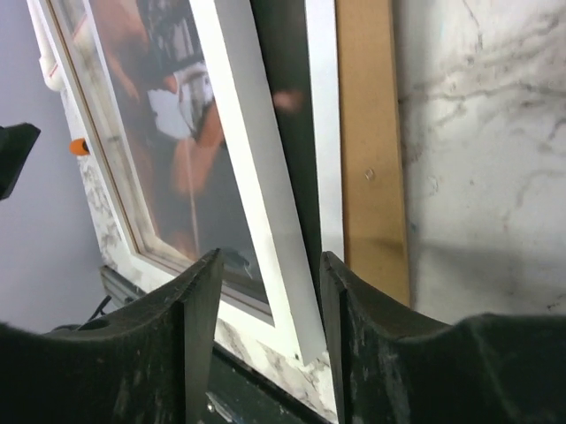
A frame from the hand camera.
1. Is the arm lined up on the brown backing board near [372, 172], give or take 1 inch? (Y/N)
N.
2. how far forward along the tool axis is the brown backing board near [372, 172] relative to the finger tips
~0.9 inches.
